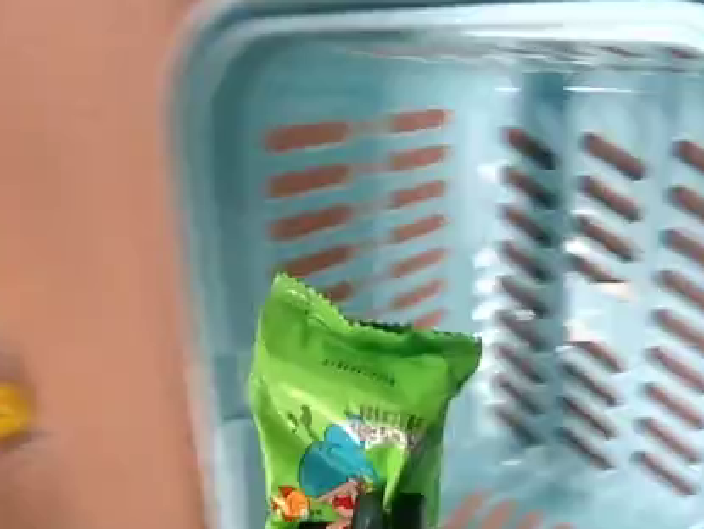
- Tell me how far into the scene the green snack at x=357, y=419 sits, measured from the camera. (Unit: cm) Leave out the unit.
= 14.9
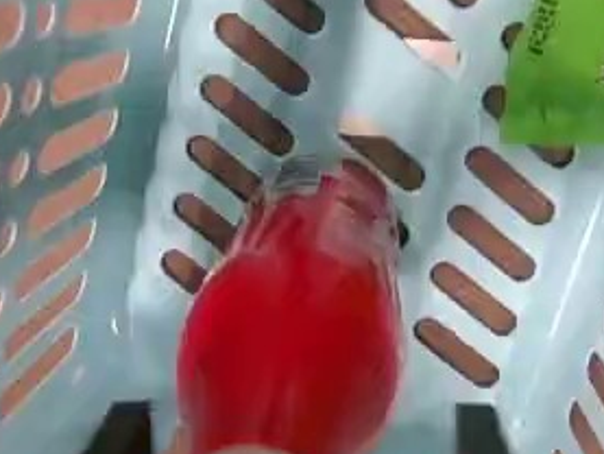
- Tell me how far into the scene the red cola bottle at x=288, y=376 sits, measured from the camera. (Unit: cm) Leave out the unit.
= 15.8
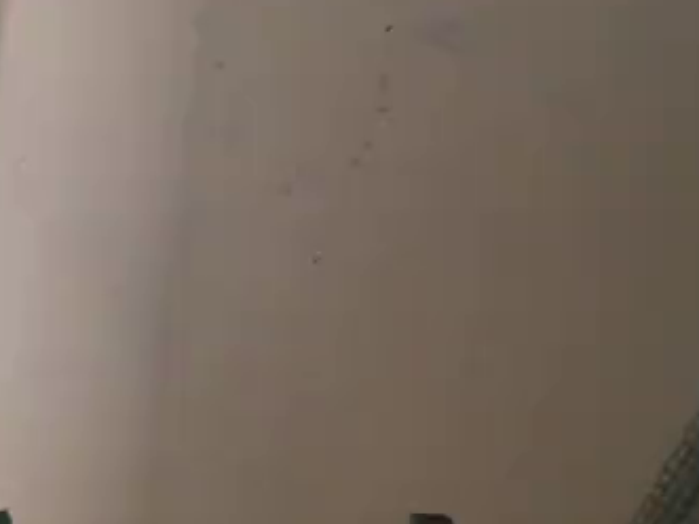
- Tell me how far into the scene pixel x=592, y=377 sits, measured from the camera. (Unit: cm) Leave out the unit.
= 64.4
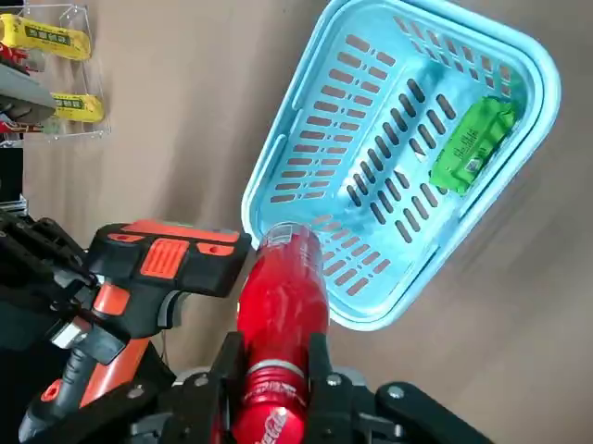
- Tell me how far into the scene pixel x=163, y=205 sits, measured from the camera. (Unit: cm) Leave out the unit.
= 84.2
